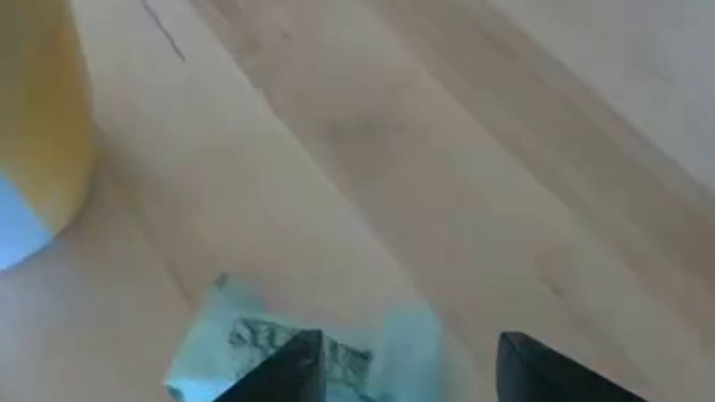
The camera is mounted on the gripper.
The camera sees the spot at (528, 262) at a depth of 14.7 cm.
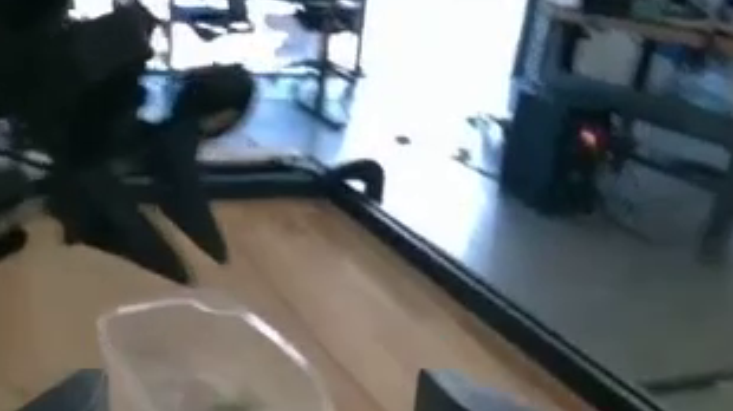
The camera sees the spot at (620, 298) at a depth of 293.1 cm.
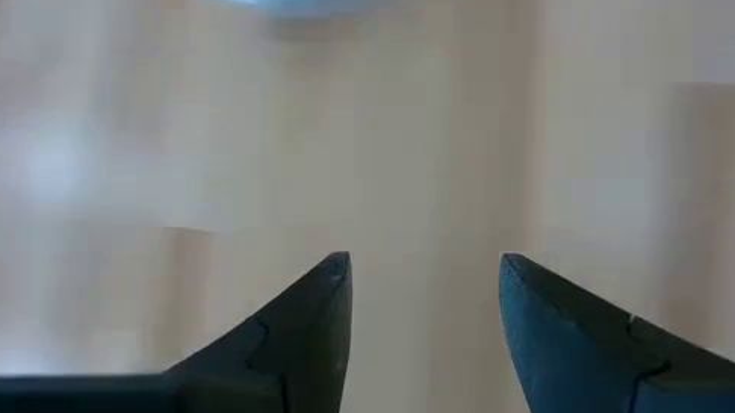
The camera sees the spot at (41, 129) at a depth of 27.0 cm.
